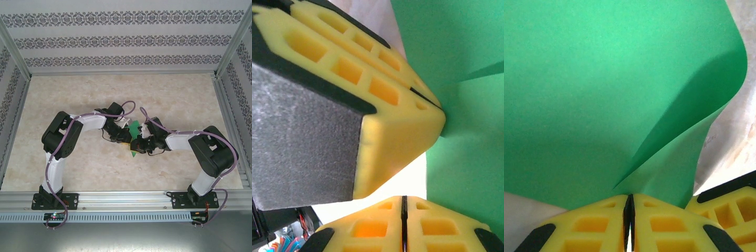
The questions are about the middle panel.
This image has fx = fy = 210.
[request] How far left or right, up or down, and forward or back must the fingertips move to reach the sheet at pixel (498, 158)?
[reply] 1.2 inches right, 1.3 inches up, 0.4 inches back
